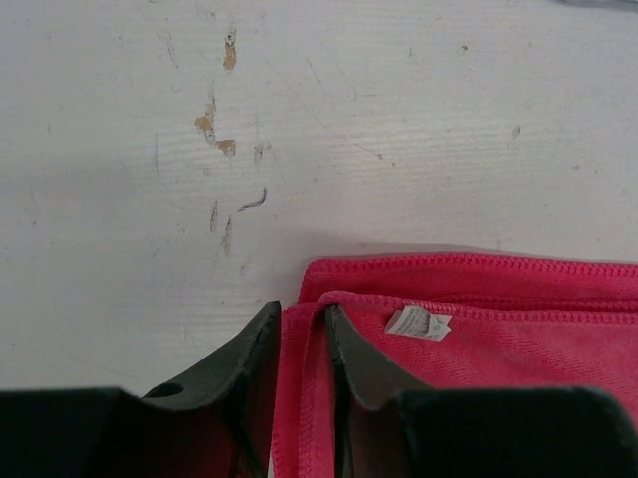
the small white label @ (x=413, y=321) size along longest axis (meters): 0.029
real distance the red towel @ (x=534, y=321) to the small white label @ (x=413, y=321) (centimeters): 6.1
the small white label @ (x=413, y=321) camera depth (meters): 0.177
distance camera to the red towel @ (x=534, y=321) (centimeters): 18.5
